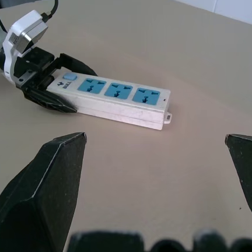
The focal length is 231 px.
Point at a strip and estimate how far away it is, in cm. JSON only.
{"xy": [115, 97], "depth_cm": 31.8}
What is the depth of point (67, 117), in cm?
34.2
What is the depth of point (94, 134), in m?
0.317
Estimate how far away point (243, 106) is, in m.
0.372
